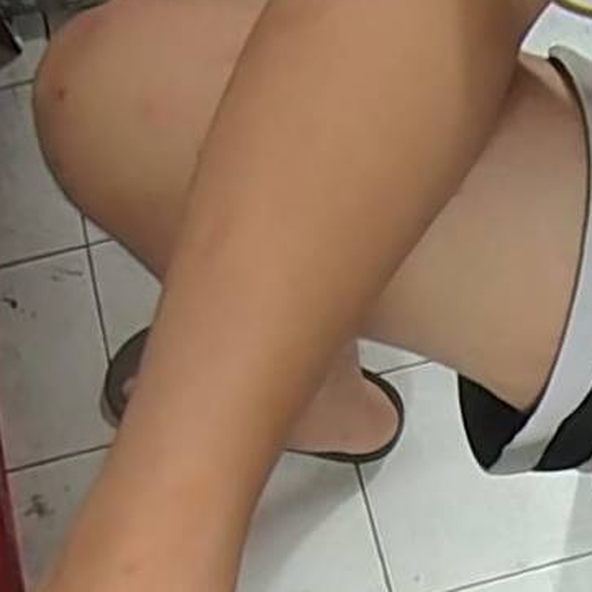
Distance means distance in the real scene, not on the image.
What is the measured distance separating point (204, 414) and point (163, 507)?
0.026 meters

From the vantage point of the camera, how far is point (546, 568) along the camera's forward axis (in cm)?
74.6

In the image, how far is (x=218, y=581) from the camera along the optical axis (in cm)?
22.2

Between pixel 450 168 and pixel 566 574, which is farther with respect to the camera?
pixel 566 574

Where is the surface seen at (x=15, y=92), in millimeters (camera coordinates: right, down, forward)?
(-283, -205, 954)

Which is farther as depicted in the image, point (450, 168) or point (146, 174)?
point (146, 174)

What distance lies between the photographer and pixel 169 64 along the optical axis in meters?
0.324

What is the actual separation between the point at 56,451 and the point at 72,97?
0.546 meters

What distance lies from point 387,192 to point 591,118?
0.117 m

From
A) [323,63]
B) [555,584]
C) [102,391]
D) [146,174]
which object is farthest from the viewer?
[102,391]

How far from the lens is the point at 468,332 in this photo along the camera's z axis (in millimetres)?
368

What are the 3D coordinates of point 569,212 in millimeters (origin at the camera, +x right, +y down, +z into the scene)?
(104, -31, 340)

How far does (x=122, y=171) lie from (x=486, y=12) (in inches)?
5.66

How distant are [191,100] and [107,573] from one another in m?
0.170

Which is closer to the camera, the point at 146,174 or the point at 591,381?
the point at 146,174

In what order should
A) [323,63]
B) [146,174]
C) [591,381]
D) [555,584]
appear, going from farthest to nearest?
1. [555,584]
2. [591,381]
3. [146,174]
4. [323,63]

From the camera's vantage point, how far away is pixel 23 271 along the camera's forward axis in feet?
2.889

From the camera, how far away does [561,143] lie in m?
0.343

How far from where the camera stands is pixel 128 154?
33.7 centimetres

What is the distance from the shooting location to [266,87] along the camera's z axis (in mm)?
274

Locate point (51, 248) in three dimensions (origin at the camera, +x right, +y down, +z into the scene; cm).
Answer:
(-23.2, -4.4, 88.6)

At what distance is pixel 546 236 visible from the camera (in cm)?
34.0
